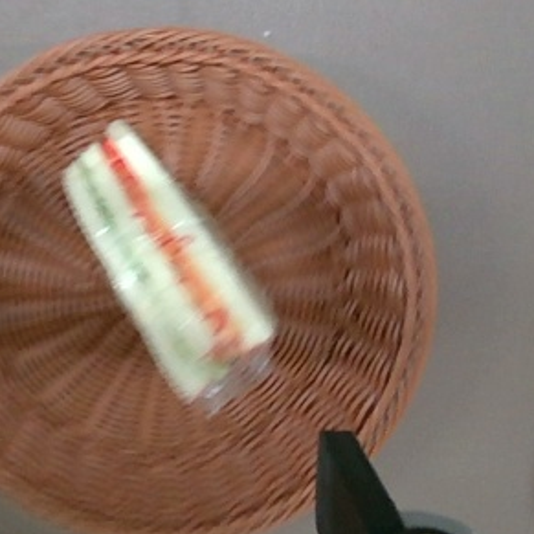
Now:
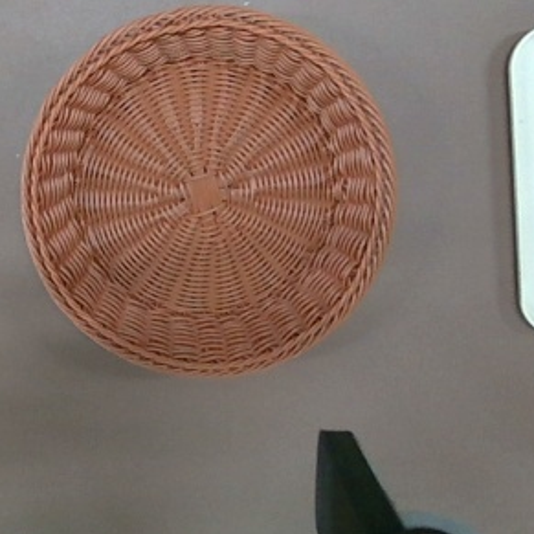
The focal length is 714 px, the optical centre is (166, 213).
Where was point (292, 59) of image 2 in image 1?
[319, 130]
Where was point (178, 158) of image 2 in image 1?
hidden
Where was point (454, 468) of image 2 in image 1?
out of view
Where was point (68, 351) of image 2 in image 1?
out of view
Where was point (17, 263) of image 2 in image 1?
out of view
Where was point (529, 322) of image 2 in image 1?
out of view
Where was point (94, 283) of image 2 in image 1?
out of view
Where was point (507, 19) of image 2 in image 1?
out of view
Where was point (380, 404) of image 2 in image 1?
out of view
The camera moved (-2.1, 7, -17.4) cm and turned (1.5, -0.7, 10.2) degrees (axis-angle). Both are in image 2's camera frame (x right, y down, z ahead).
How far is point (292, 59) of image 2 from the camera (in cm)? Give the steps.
Match in image 1: (319, 130)
Lens distortion: small
Corrected for the turn = (319, 130) rotated by (-1.5, 0.7, -10.2) degrees = (312, 122)
Parallax in y = 122 - 59 = 63 px
Pixels from centre = 122 - 213 = -91 px
Depth = (focal length * move down - pixels from centre * move ahead) / parallax = (714 * 7 - (-91) * (-17.4)) / 63 = (4998 - 1583.4) / 63 = 3414.6 / 63 = 54.2 cm
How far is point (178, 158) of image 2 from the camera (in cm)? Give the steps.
Match in image 1: hidden, so can't triangulate
Estimated depth ≈ 59.3 cm
